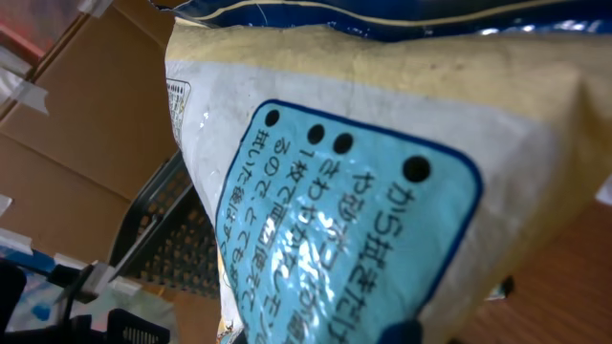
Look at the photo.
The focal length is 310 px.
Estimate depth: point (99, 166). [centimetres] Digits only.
79
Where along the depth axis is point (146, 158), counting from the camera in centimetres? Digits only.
83
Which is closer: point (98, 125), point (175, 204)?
point (175, 204)
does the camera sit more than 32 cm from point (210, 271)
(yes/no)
yes
